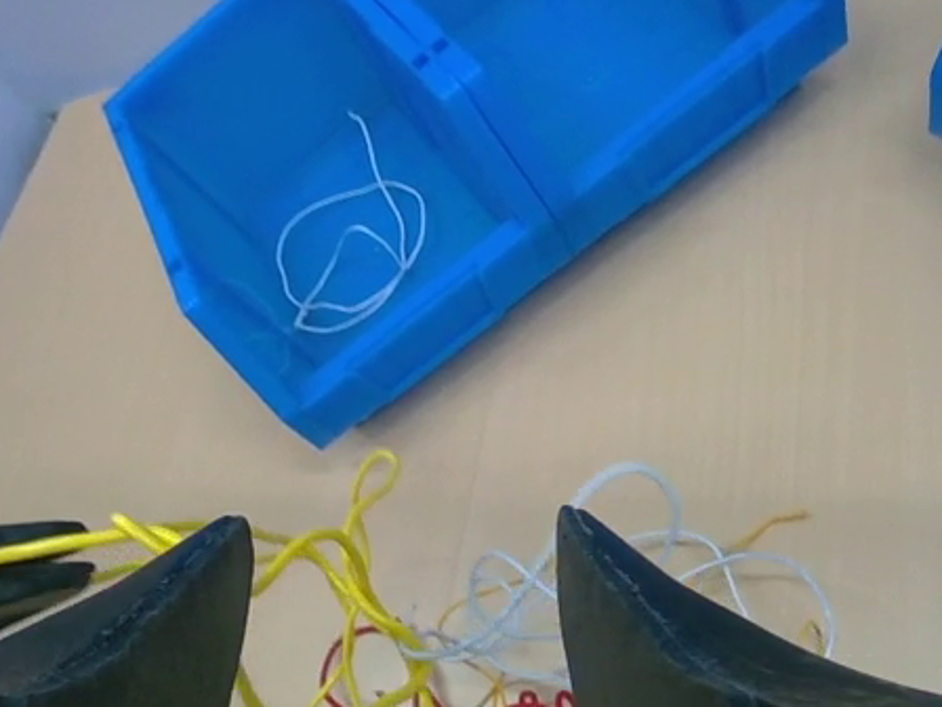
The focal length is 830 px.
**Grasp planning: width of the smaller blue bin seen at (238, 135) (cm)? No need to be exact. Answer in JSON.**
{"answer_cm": 15}

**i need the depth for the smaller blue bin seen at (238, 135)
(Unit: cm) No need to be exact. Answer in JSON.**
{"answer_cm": 51}

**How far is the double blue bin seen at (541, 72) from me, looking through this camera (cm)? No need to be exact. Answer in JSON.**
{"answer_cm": 47}

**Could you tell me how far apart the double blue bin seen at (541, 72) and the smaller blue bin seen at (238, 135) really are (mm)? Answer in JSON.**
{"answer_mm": 186}

